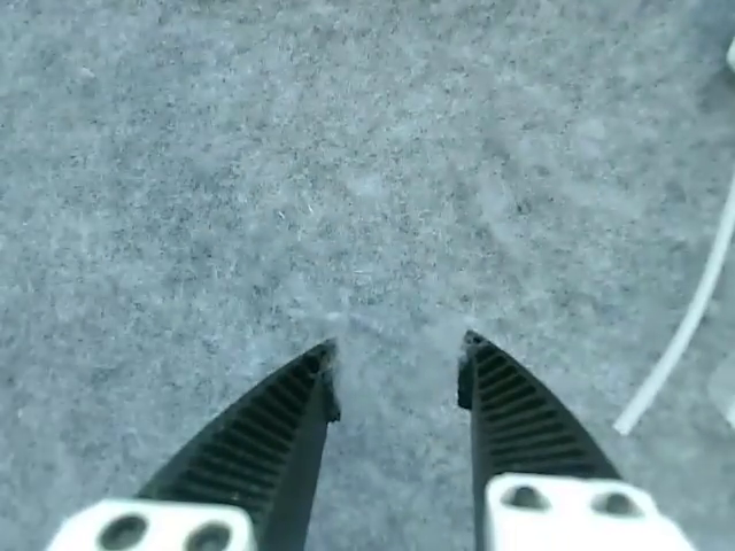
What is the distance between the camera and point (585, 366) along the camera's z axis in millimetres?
137

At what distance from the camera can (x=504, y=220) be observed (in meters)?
0.148

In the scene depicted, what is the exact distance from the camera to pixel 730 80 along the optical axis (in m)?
0.142

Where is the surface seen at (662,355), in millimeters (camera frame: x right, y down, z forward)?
(75, 21, 133)

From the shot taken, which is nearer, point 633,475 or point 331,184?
point 633,475

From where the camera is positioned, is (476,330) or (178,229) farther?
(178,229)

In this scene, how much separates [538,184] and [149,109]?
13.2 centimetres

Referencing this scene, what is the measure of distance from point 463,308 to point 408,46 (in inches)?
3.33

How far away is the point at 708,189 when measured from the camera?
0.138m

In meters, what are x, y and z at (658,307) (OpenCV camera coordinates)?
(0.076, 0.008, 0.135)

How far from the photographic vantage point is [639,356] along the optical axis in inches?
5.29

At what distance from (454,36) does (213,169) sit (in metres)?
0.088

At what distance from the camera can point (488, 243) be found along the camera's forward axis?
148mm

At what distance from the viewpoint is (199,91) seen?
178 millimetres

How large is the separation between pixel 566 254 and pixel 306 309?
7.6cm

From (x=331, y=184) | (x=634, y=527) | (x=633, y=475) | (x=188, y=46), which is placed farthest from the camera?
(x=188, y=46)

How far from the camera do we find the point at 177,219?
6.71 inches

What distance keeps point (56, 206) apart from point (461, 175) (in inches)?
5.46

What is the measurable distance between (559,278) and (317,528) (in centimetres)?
9.5

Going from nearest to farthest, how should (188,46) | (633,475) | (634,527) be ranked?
(634,527) < (633,475) < (188,46)

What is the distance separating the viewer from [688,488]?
4.98 inches

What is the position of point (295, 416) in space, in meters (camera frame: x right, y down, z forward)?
(-0.014, 0.029, 0.105)

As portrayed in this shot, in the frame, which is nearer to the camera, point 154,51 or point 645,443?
point 645,443
